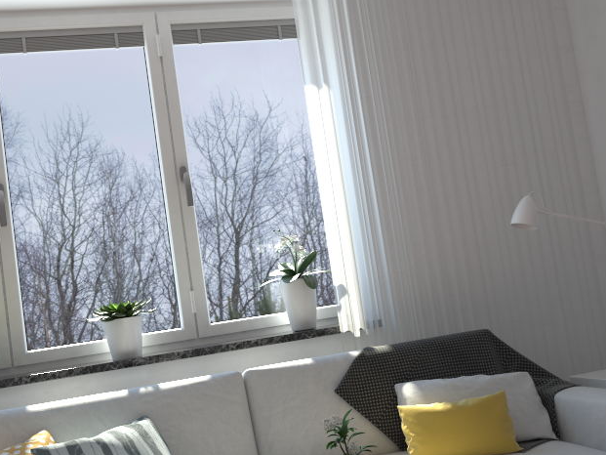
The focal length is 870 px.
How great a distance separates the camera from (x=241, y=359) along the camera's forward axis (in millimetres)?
3532

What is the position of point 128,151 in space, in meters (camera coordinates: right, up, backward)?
(-0.76, 0.33, -3.75)

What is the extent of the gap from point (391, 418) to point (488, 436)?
0.44 metres

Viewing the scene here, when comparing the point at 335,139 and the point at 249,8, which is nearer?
the point at 335,139

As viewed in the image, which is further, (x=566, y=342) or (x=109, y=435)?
(x=566, y=342)

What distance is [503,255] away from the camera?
386 cm

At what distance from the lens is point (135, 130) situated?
3769 millimetres

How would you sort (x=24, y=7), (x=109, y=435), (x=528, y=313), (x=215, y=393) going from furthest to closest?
1. (x=528, y=313)
2. (x=24, y=7)
3. (x=215, y=393)
4. (x=109, y=435)

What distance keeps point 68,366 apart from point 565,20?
2.80m

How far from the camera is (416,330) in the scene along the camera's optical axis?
368 cm

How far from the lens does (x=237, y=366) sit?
3525 mm

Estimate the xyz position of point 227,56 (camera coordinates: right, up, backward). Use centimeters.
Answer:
(-34, 78, -393)

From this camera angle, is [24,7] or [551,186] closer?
[24,7]

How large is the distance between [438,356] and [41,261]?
65.8 inches

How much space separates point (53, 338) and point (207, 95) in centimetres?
125

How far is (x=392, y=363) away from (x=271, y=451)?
1.90 feet

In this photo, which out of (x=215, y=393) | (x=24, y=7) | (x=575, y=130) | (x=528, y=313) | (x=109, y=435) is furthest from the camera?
(x=575, y=130)

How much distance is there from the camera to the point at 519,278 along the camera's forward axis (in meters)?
3.86

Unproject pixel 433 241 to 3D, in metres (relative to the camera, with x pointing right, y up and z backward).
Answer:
(0.57, -0.06, -3.76)

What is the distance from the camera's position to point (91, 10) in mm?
3741

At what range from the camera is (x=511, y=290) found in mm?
3846

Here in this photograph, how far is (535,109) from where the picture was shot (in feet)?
13.0

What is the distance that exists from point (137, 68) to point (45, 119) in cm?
46
